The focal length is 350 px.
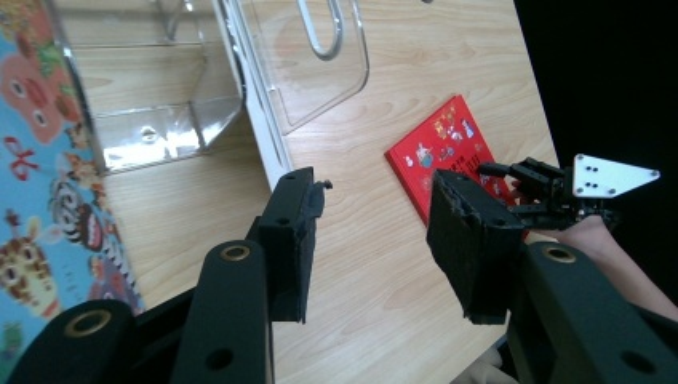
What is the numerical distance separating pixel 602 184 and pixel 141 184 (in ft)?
1.539

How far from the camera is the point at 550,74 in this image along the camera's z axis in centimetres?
109.7

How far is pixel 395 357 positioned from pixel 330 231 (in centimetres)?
16.3

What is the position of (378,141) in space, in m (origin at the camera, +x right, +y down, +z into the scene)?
(0.047, -0.060, 0.417)

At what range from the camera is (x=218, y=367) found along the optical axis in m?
0.049

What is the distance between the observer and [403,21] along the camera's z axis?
0.471 meters

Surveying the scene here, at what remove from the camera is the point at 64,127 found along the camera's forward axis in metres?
0.227

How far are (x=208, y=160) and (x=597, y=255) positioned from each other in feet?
1.464

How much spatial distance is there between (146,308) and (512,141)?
0.563m

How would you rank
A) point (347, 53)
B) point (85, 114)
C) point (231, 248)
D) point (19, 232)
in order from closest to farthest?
point (231, 248) < point (19, 232) < point (347, 53) < point (85, 114)

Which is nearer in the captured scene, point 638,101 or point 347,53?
point 347,53

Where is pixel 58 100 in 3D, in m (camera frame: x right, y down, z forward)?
(-0.187, -0.061, 0.230)

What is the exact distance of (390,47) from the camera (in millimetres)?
450

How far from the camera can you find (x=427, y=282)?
0.429 m

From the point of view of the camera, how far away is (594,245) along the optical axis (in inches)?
16.17

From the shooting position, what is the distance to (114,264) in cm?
23.7

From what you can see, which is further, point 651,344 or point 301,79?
point 301,79

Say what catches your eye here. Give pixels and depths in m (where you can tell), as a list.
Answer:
- clear stand [160,103]
- colourful book [40,199]: 0.181 m
- red book [435,148]: 0.454 m
